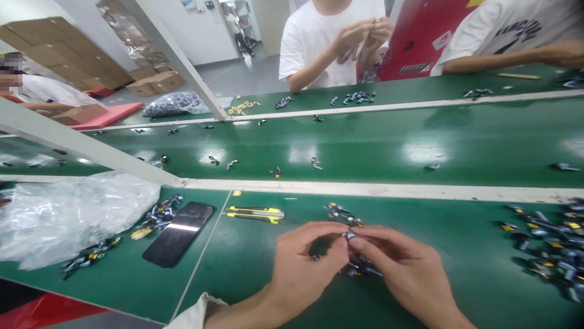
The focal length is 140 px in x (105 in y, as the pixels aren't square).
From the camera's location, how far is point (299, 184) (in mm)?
373

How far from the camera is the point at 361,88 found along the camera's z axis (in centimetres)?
90.6

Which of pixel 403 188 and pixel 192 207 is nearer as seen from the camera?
pixel 403 188

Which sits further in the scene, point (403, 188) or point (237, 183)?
point (237, 183)

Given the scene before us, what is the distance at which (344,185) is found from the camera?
1.150 ft

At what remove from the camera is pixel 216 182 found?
42.7 cm

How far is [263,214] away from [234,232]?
0.270ft

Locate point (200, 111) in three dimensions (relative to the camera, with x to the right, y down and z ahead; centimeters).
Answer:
(-47.8, -40.9, 78.4)

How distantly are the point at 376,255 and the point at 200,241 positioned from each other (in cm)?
34.3

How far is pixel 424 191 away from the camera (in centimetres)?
31.2

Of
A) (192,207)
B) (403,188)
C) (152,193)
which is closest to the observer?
(403,188)

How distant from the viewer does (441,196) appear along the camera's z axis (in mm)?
303

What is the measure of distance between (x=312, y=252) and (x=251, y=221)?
0.162 m

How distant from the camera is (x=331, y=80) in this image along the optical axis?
2.524 feet

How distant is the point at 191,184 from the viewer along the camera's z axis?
17.04 inches

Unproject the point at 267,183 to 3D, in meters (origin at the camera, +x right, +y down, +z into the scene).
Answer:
(-0.054, 0.060, 0.392)

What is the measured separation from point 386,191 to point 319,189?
150 millimetres

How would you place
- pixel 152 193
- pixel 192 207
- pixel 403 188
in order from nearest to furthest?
pixel 403 188, pixel 192 207, pixel 152 193

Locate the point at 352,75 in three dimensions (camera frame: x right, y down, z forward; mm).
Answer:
(366, -671, 780)

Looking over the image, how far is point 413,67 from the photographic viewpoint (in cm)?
183.0

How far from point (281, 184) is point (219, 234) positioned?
20.3 cm

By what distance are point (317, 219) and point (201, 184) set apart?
358mm
